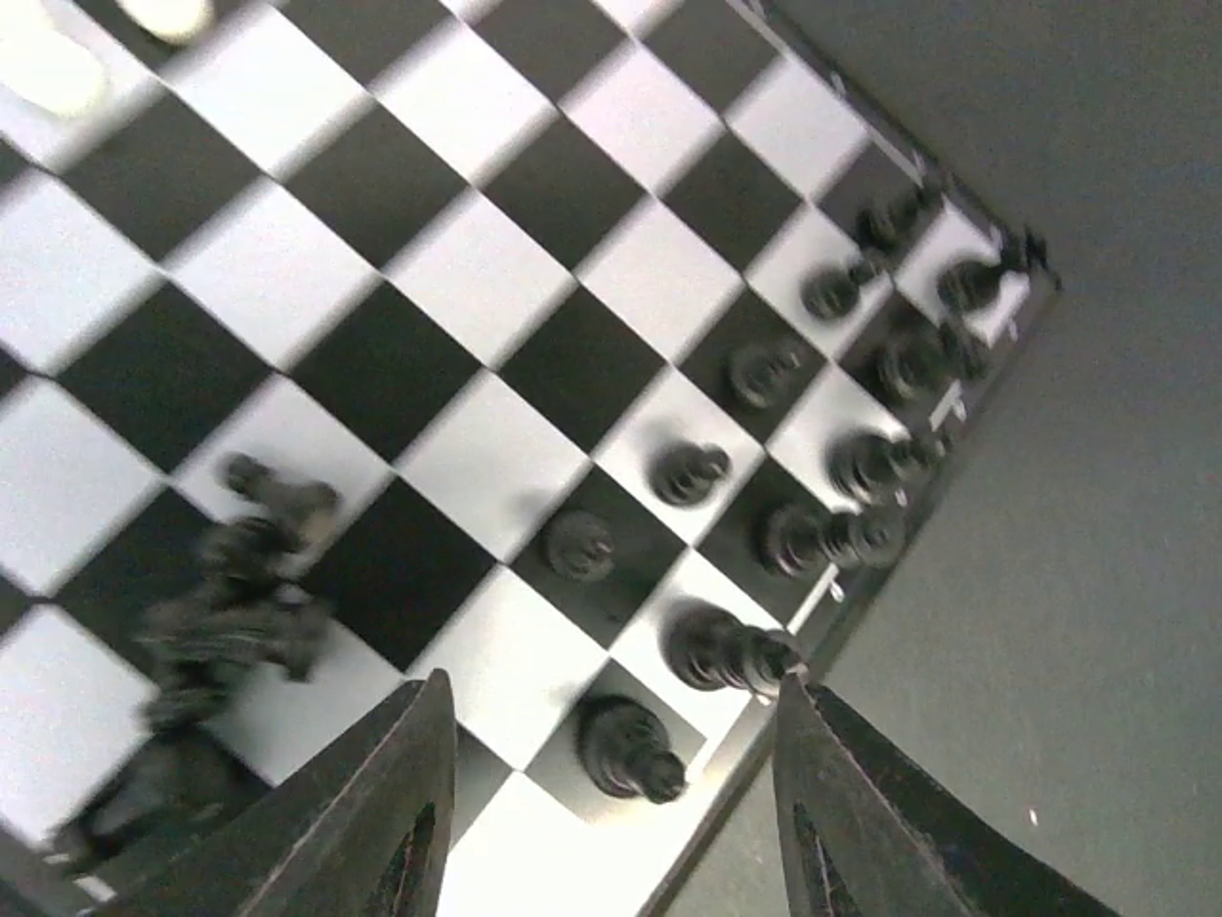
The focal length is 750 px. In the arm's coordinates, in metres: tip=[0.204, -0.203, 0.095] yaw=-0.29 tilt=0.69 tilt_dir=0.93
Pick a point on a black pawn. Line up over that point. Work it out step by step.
Black pawn: at (625, 753)
Going straight down, the gripper lands at: (531, 675)
Gap right in the picture ≈ 0.018 m
Gap up in the picture ≈ -0.015 m
Picture right, in the arm's axes = (cos(yaw), sin(yaw)) = (cos(-0.29), sin(-0.29)) = (0.958, -0.286)
Picture up, in the arm's axes = (-sin(yaw), cos(yaw)) = (0.286, 0.958)
Move = gap right · picture right + gap up · picture up = 0.018 · (0.958, -0.286) + (-0.015) · (0.286, 0.958) = (0.013, -0.020) m
Target = tip + move = (0.204, -0.203) + (0.013, -0.020) = (0.217, -0.223) m
Length of the move = √(0.013² + (-0.020)²) = 0.024 m
Already lined up (within 0.02 m)? 0.024 ≥ 0.02, so no
